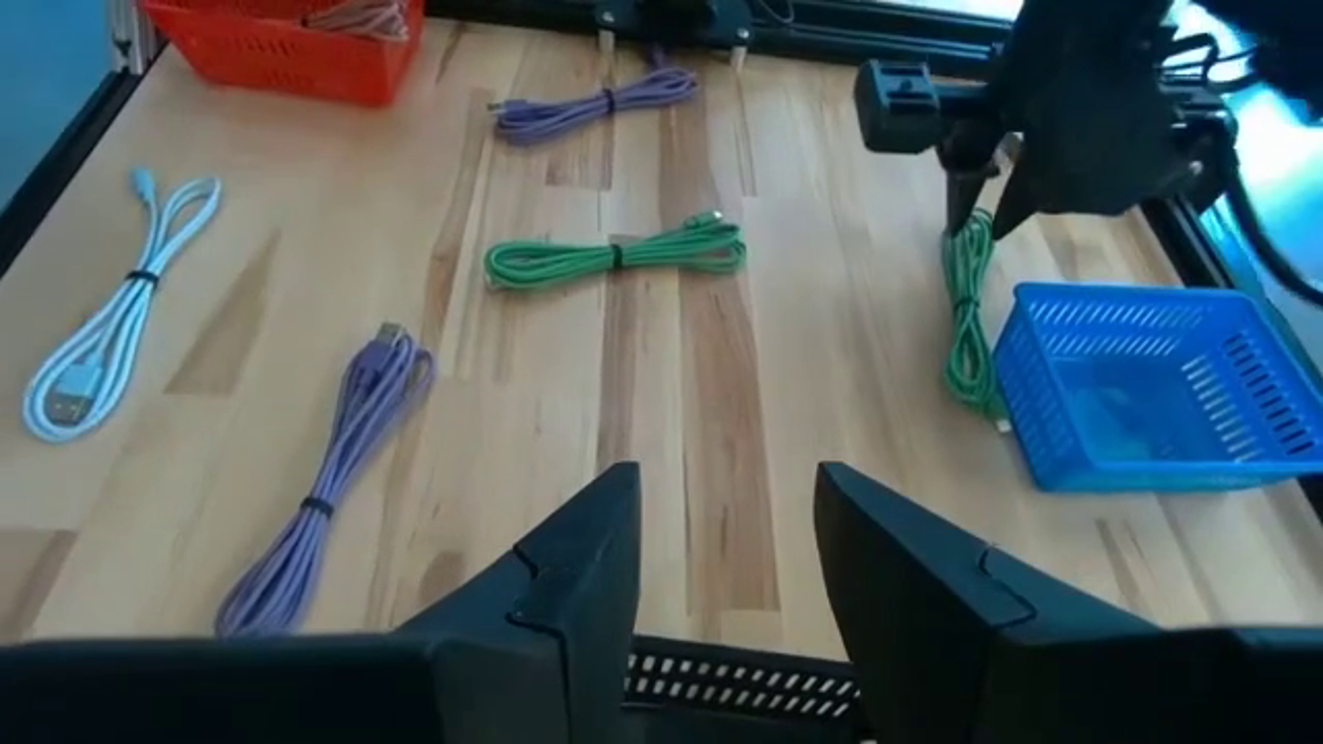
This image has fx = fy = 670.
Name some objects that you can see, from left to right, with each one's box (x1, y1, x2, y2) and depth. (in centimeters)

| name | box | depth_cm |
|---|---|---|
| light blue cable | [23, 167, 221, 442] | 32.0 |
| red plastic basket | [143, 0, 424, 105] | 42.4 |
| purple cable | [215, 324, 434, 637] | 33.5 |
| purple cable | [492, 50, 699, 145] | 46.3 |
| blue plastic basket | [994, 283, 1323, 492] | 40.6 |

